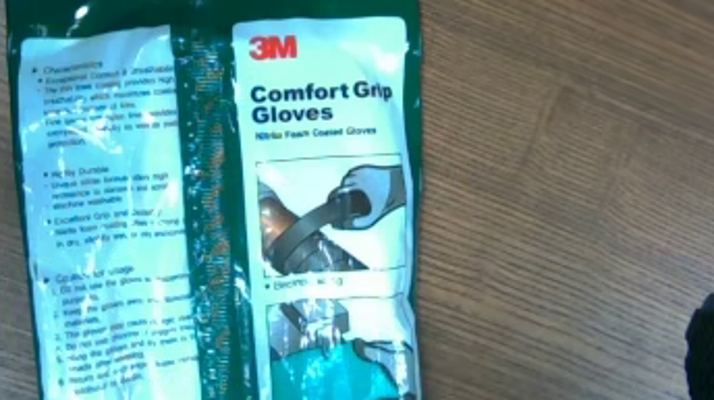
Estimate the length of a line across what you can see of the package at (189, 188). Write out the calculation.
Physical size ~ 13.4 cm
Endpoints: (20, 193), (420, 182)
Size in the image = sqrt((420 - 20)**2 + (193 - 182)**2) = 400 px
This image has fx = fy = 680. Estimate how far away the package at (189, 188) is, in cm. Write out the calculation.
Depth = focal length * physical size / size in the image = 680 * 13.4 / 400 = 22.8 cm
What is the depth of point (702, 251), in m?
0.27
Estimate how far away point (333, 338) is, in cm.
22.6
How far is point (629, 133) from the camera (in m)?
0.26
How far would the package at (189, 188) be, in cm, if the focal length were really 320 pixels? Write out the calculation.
Depth = focal length * physical size / size in the image = 320 * 13.4 / 400 = 10.7 cm
